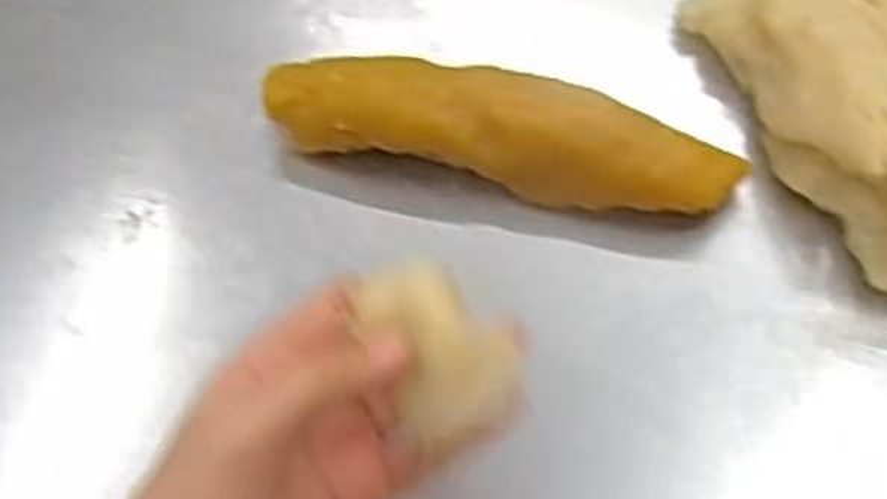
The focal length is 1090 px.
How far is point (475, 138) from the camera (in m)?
0.428
